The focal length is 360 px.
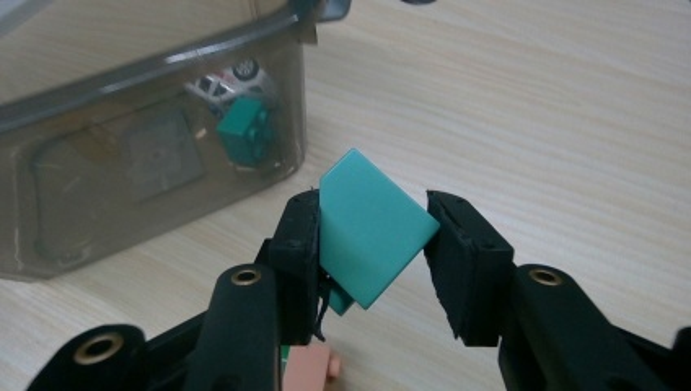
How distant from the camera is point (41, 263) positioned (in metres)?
0.194

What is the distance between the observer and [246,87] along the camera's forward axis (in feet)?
0.508

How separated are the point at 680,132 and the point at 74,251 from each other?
0.410m

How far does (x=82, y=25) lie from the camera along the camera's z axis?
330 millimetres

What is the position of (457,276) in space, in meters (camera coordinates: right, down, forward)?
(0.025, 0.018, 0.078)

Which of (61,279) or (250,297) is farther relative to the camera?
(61,279)

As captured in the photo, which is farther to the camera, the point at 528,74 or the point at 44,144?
the point at 528,74

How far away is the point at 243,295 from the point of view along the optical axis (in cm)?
6.2

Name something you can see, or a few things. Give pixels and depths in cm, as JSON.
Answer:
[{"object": "teal block", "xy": [370, 227], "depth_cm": 9.0}]

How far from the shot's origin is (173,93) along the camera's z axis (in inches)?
5.41

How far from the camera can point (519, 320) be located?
0.063 m

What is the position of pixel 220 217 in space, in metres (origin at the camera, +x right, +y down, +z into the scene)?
(-0.083, 0.015, 0.236)

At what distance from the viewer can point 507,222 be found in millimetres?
228

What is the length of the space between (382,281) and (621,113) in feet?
0.933

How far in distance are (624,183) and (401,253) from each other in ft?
0.768

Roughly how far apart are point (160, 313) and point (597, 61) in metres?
0.379

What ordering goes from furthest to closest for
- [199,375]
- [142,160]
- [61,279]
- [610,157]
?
[610,157] → [61,279] → [142,160] → [199,375]

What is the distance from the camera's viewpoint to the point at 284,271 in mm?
72
